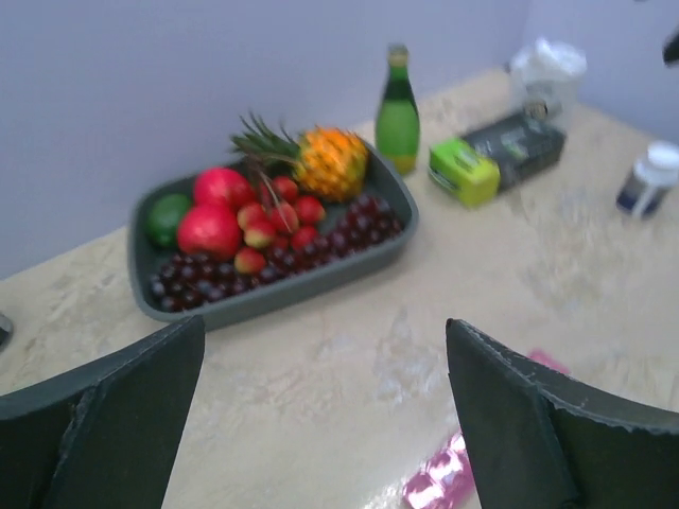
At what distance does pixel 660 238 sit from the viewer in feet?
1.746

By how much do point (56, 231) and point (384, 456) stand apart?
0.535m

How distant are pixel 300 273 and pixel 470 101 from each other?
51.4cm

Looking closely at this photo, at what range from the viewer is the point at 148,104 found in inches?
21.43

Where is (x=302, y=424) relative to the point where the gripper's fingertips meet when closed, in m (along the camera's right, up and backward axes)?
(-0.035, -0.143, -0.265)

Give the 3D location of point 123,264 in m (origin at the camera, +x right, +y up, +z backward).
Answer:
(-0.312, -0.009, -0.576)

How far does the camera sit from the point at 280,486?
377 mm

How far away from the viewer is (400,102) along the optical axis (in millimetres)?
573

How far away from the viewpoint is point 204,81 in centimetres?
56.5

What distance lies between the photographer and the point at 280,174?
1.941ft

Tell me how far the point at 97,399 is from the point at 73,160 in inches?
22.39

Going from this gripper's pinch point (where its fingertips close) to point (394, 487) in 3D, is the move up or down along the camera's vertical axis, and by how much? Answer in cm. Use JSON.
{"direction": "down", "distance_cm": 18.3}

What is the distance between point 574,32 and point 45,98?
33.58 inches

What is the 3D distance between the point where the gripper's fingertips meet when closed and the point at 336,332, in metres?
0.337

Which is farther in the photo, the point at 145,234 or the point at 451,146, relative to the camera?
the point at 451,146

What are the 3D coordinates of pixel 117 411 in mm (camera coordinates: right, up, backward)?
(-51, -35, -92)

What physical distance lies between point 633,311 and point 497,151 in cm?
27.2

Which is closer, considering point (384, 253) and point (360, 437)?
point (360, 437)

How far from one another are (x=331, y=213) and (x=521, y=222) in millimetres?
264

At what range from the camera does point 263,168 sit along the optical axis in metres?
0.529

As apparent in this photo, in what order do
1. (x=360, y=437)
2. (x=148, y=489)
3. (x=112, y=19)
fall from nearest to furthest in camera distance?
1. (x=148, y=489)
2. (x=360, y=437)
3. (x=112, y=19)

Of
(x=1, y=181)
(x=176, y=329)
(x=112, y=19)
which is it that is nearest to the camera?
(x=176, y=329)

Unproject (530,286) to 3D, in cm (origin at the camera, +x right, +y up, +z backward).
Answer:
(22.3, -3.5, -49.8)

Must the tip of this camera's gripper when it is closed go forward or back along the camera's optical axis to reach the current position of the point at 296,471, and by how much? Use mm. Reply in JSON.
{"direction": "forward", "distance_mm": 237}

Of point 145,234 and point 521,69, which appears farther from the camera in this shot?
point 521,69

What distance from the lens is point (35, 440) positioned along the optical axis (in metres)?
0.068

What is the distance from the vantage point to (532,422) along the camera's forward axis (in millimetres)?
80
